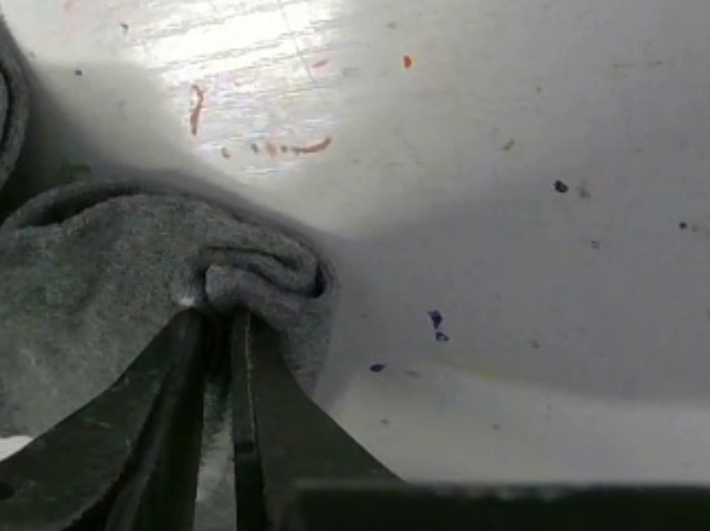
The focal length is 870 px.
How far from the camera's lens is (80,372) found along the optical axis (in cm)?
17.3

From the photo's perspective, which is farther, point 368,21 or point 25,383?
point 25,383

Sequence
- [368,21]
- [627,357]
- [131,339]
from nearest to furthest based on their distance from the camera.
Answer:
[368,21]
[627,357]
[131,339]

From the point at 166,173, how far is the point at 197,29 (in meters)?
0.03

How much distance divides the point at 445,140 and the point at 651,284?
35 millimetres

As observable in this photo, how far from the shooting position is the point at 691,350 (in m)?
0.13

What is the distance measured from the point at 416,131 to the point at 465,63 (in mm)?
13

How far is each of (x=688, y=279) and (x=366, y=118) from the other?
49 millimetres

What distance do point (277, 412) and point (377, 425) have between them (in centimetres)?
6.4

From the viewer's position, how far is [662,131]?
113 millimetres

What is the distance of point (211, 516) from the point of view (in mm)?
192

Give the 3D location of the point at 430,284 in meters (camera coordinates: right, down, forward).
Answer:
(0.011, 0.003, 0.139)

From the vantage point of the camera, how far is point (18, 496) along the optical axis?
0.07 metres

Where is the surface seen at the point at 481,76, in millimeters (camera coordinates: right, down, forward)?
(16, -25, 116)

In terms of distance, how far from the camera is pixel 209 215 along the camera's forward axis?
0.14 meters

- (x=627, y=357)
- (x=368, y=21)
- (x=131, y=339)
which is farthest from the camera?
(x=131, y=339)

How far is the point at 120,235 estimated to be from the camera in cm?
14.7

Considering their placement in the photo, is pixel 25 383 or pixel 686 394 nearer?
pixel 686 394

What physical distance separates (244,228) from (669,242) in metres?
0.06

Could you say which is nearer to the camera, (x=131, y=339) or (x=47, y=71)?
(x=47, y=71)

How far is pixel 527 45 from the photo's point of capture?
11.1 centimetres

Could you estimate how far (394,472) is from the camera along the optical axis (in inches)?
3.29

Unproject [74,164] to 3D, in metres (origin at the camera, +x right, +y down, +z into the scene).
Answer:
(-0.049, -0.018, 0.147)
